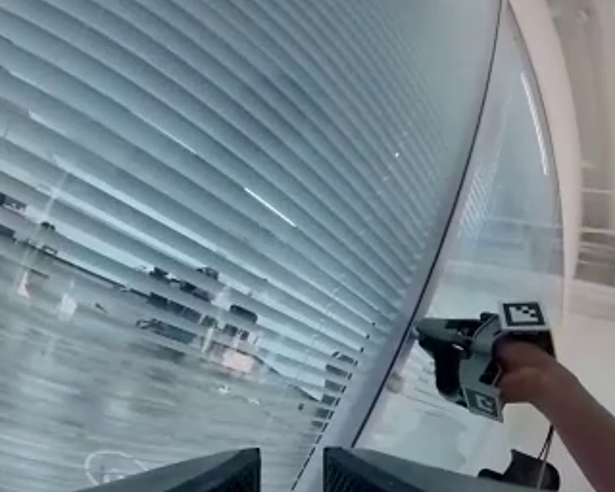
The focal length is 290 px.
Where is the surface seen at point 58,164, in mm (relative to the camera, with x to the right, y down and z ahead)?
(-188, -73, 183)

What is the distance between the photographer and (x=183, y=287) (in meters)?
0.251

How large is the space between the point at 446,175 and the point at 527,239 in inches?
27.04

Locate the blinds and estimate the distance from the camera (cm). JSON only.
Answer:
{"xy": [100, 150], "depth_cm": 20.3}

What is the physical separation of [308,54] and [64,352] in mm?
387

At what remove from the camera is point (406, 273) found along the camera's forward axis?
458mm

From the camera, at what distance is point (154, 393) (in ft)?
0.763

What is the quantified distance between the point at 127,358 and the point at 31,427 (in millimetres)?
115

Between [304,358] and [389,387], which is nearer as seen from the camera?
[304,358]

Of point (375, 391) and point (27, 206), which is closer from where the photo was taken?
point (27, 206)

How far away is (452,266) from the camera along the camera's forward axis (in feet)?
1.810

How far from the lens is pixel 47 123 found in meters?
0.175

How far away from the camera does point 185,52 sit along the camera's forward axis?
0.237m

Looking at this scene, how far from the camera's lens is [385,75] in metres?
0.396

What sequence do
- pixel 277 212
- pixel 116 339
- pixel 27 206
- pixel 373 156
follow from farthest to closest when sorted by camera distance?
pixel 373 156 > pixel 277 212 > pixel 116 339 > pixel 27 206

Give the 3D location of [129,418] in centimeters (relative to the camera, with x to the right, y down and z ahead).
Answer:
(-17.3, 15.9, 21.7)

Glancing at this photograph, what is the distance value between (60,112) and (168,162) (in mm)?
97

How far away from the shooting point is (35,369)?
0.168 m
